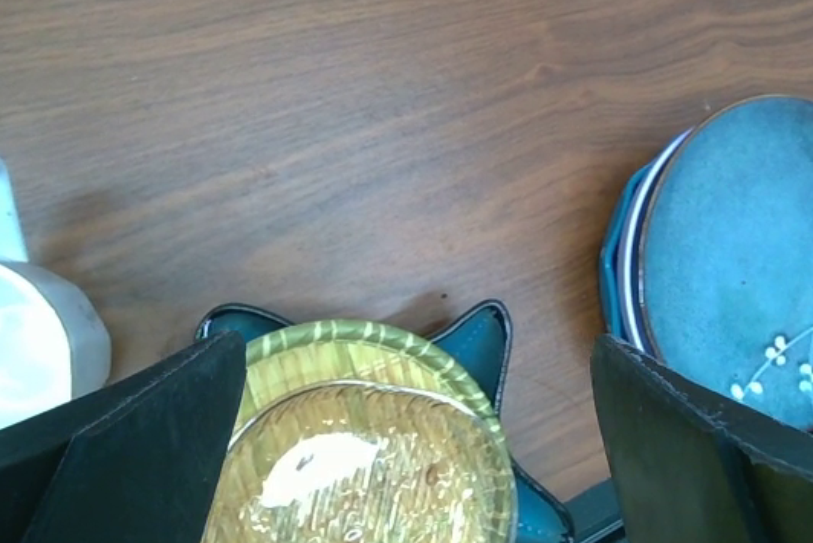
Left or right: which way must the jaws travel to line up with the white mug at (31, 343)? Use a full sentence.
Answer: To grasp the white mug at (31, 343), the jaws have to slide left.
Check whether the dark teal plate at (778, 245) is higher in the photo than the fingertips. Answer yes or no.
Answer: Yes.
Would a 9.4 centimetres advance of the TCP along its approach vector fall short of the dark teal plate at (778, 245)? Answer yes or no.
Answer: Yes
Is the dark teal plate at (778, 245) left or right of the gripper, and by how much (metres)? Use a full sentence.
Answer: The TCP must translate sideways to align with the dark teal plate at (778, 245), by 0.223 metres right.
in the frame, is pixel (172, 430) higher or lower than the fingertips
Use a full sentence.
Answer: In the frame, pixel (172, 430) appears lower than the fingertips.
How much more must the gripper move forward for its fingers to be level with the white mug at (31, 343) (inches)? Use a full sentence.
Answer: The fingertips would draw even with the white mug at (31, 343) after a forward move of 2.3 inches.
